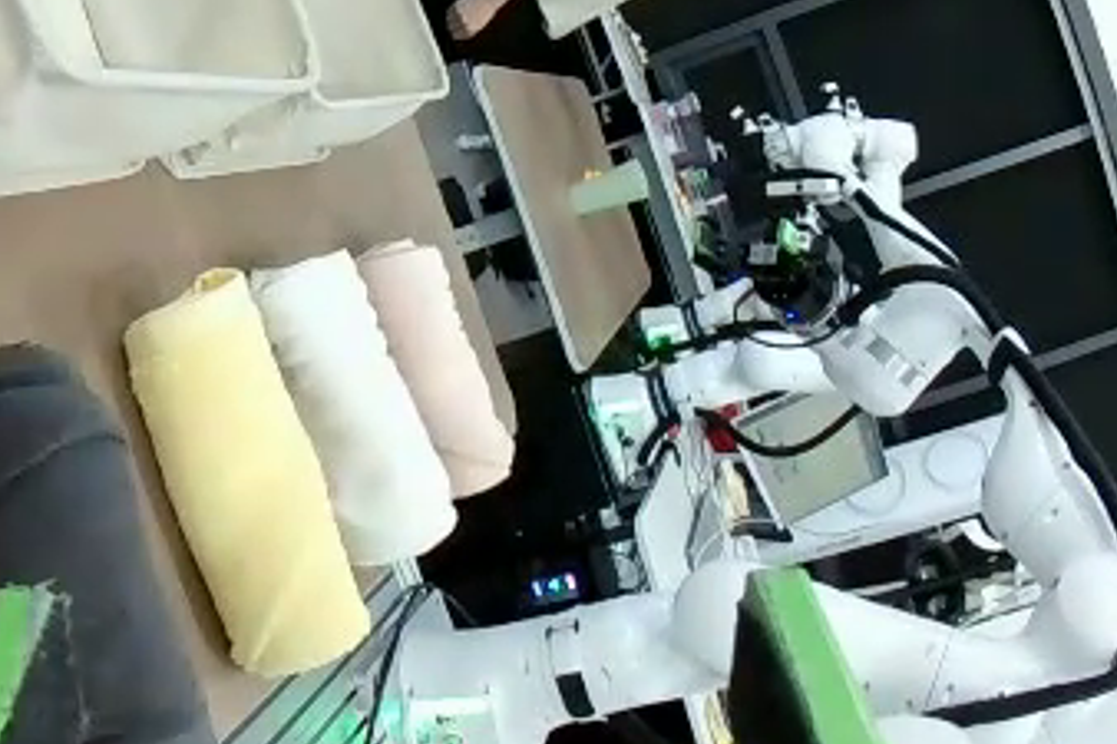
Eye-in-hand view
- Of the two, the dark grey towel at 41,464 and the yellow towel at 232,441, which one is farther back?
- That's the yellow towel.
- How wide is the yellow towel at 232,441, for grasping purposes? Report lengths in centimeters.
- About 8.0 centimeters, judging by the image.
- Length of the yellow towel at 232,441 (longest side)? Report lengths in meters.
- My estimate is 0.209 meters.
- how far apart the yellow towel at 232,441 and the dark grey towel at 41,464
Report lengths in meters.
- 0.168 meters or so.
